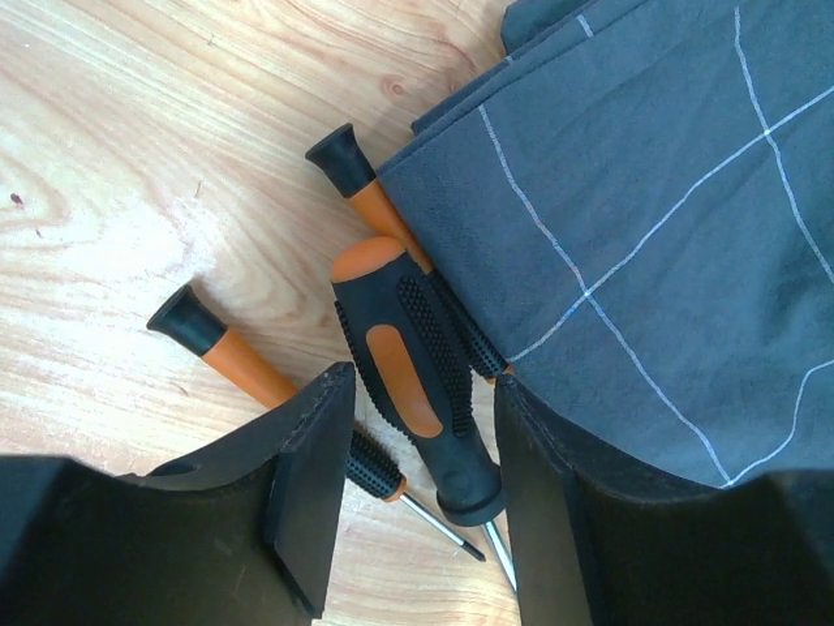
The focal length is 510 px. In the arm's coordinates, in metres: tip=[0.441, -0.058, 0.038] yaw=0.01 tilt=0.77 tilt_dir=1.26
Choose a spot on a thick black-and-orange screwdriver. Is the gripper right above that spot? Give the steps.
Thick black-and-orange screwdriver: pixel (411, 364)
Going straight down, the gripper lands at: (422, 380)
Offset right in the picture ≈ -0.005 m
Offset up in the picture ≈ 0.007 m
Picture right, in the arm's axes = (cos(yaw), sin(yaw)) = (cos(0.01), sin(0.01)) = (1.000, 0.010)
Picture up, in the arm's axes = (-sin(yaw), cos(yaw)) = (-0.010, 1.000)
Move = offset right * picture right + offset up * picture up = -0.005 * (1.000, 0.010) + 0.007 * (-0.010, 1.000) = (-0.005, 0.007) m
Target = tip + move = (0.441, -0.058) + (-0.005, 0.007) = (0.436, -0.051) m
Distance to move = sqrt((-0.005)^2 + 0.007^2) = 0.009 m
Lined up (within 0.02 m)? 0.009 < 0.02, so yes
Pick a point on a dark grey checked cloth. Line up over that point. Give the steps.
Dark grey checked cloth: pixel (652, 196)
Going straight down, the gripper lands at: (422, 380)
Offset right in the picture ≈ 0.076 m
Offset up in the picture ≈ 0.056 m
Picture right, in the arm's axes = (cos(yaw), sin(yaw)) = (cos(0.01), sin(0.01)) = (1.000, 0.010)
Picture up, in the arm's axes = (-sin(yaw), cos(yaw)) = (-0.010, 1.000)
Move = offset right * picture right + offset up * picture up = 0.076 * (1.000, 0.010) + 0.056 * (-0.010, 1.000) = (0.075, 0.057) m
Target = tip + move = (0.441, -0.058) + (0.075, 0.057) = (0.516, -0.001) m
Distance to move = sqrt(0.075^2 + 0.057^2) = 0.094 m
Lined up already (within 0.02 m)? 0.094 >= 0.02, so no
